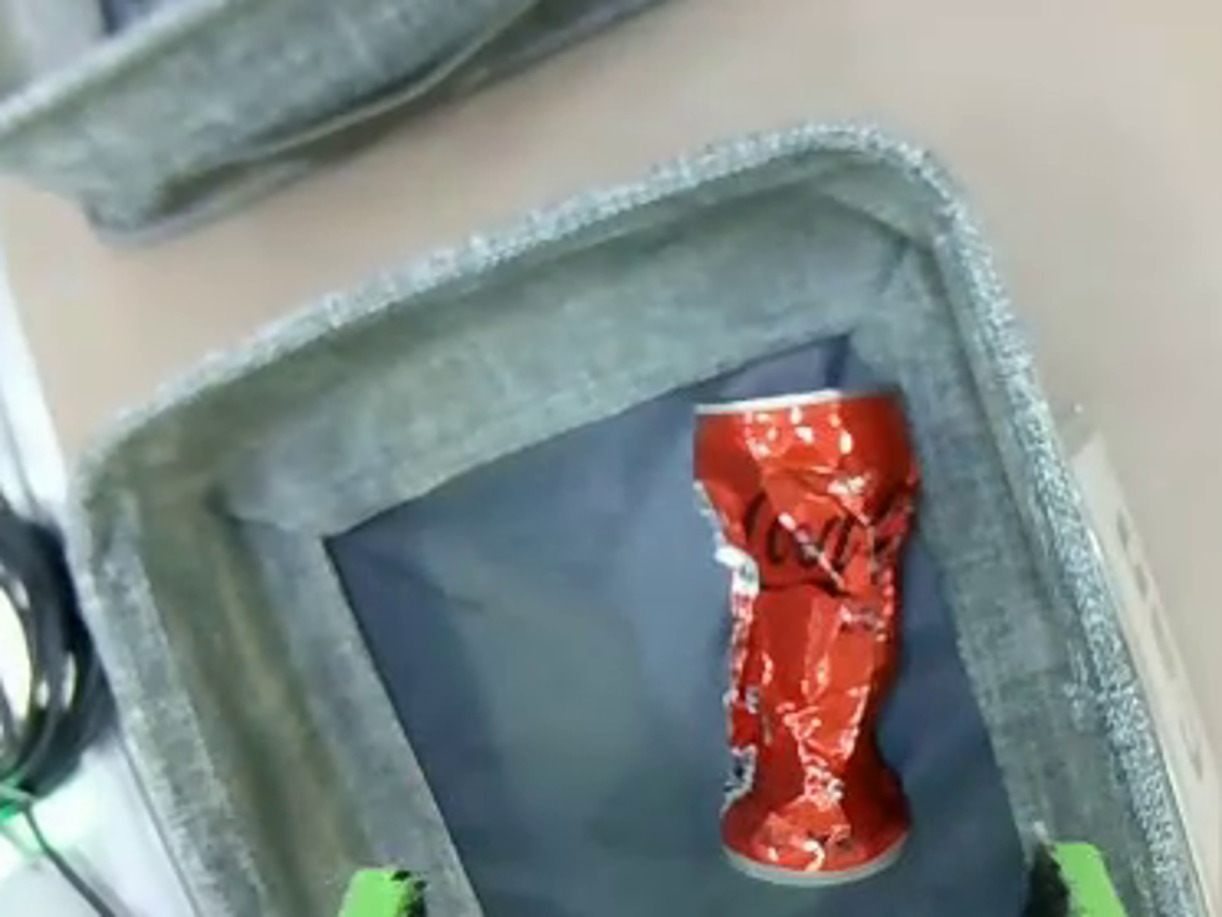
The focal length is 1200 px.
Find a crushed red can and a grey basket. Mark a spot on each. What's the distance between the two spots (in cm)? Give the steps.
Crushed red can: at (799, 639), depth ≈ 28.9 cm
Grey basket: at (198, 626), depth ≈ 30.1 cm
Gap across the image ≈ 15.8 cm
Depth gap = 30.1 − 28.9 = 1.2 cm
Distance = √(gap across the image² + depth gap²) = √(15.8² + 1.2²) = 15.8 cm
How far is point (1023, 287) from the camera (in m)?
0.310
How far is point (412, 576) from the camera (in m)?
0.336
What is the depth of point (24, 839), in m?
0.507
